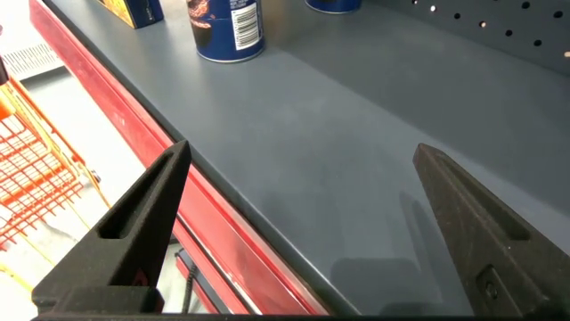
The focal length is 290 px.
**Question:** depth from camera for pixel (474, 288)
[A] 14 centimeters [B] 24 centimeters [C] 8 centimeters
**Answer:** [C] 8 centimeters

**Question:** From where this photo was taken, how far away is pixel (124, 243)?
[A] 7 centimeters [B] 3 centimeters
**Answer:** [A] 7 centimeters

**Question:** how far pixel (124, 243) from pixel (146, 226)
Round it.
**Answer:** 1 centimeter

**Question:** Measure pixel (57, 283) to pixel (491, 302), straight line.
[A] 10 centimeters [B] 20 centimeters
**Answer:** [A] 10 centimeters

